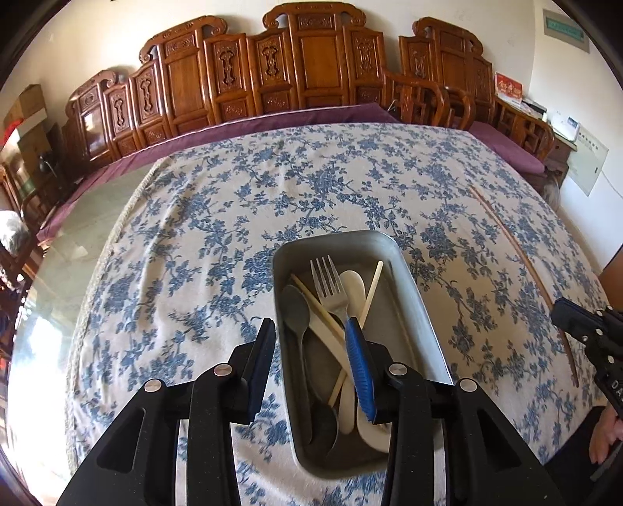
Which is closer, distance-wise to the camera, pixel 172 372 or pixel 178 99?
pixel 172 372

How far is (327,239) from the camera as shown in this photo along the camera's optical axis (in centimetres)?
23.8

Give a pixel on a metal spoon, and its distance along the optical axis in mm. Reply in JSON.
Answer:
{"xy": [296, 308], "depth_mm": 218}

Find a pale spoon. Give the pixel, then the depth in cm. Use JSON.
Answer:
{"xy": [354, 288], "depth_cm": 23.4}

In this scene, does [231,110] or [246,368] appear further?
[231,110]

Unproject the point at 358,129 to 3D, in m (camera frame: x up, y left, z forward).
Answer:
(0.354, -0.123, 0.544)

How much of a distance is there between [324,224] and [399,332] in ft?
0.57

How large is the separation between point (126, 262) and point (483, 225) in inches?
22.88

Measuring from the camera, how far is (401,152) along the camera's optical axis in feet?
1.50

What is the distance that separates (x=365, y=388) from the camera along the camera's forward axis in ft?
0.26

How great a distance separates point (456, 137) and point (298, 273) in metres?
0.66

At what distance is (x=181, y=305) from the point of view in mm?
256

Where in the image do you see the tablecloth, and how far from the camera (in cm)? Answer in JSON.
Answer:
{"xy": [312, 187], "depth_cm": 38.0}

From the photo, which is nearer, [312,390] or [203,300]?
[312,390]

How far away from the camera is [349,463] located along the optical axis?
14.8cm

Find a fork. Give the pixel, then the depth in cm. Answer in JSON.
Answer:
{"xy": [329, 284], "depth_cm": 23.8}

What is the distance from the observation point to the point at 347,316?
22.3 centimetres

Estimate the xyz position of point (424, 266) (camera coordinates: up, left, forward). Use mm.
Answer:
(-2, -138, 270)

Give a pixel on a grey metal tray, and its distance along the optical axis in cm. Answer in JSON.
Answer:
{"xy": [409, 281], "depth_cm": 20.5}

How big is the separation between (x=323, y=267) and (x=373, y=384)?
0.17 meters

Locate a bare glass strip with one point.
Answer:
(78, 249)

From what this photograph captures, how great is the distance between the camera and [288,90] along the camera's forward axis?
0.97 metres

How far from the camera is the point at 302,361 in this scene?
0.20 m
